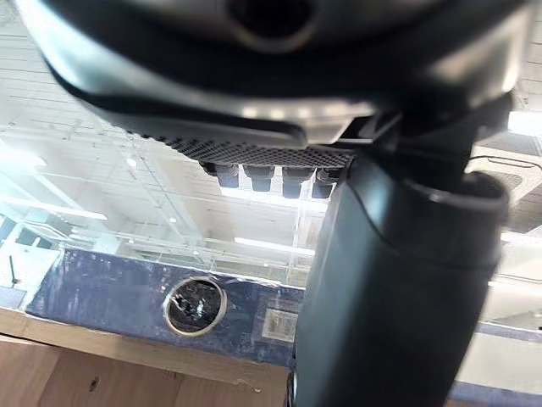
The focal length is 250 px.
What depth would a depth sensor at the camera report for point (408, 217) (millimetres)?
42 mm
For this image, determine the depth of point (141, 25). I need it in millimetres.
39 mm
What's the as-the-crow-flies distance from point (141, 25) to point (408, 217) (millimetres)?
52 mm
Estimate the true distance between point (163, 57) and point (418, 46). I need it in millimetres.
41 mm
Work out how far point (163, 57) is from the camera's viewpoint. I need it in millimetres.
42 mm
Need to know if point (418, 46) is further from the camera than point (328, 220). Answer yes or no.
No
